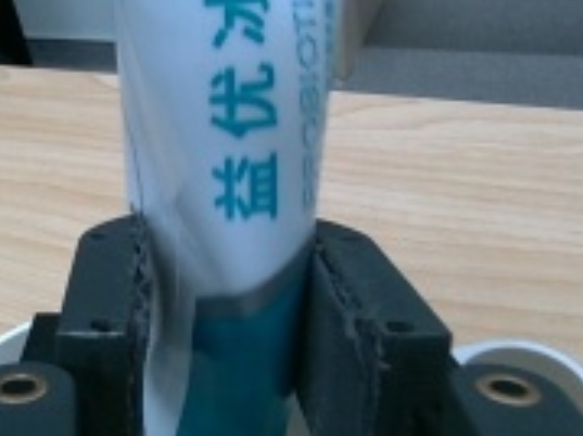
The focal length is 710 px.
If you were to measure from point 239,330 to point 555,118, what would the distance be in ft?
0.901

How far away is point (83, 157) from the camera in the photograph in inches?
13.48

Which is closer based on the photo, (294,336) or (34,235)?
(294,336)

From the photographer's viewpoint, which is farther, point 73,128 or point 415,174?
point 73,128

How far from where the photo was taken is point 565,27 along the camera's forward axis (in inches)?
61.71

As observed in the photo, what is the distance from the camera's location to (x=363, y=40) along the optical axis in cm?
160.3

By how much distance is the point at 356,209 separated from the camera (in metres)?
0.298

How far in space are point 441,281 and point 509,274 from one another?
23 millimetres

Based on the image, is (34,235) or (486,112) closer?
(34,235)

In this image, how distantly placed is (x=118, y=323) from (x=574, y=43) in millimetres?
1587

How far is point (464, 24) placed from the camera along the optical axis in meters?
1.622

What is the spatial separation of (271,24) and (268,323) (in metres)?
0.037

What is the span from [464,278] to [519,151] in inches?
3.07

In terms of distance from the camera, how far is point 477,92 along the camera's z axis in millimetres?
1423

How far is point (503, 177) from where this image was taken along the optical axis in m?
0.305

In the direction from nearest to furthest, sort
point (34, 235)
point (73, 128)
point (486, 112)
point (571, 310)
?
point (571, 310), point (34, 235), point (486, 112), point (73, 128)

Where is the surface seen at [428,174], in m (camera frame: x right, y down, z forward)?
(0.055, -0.018, 0.310)

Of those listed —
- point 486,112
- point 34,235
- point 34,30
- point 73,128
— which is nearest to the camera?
point 34,235

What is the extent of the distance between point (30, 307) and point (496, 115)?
219 mm

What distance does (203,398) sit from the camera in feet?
0.298

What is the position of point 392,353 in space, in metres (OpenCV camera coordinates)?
(0.010, 0.014, 0.076)

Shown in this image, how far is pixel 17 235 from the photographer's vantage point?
301 millimetres

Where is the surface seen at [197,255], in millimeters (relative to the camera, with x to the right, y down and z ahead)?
(-12, 5, 87)
